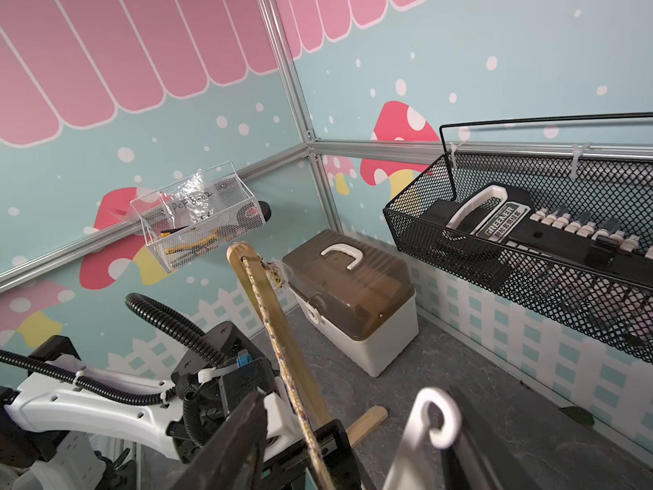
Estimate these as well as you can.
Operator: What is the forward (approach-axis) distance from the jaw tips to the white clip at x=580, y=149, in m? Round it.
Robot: 0.28
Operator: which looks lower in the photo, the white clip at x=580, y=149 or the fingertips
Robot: the fingertips
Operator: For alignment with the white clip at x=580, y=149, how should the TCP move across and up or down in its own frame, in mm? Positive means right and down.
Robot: 255, -37
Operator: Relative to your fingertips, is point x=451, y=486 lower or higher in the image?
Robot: lower
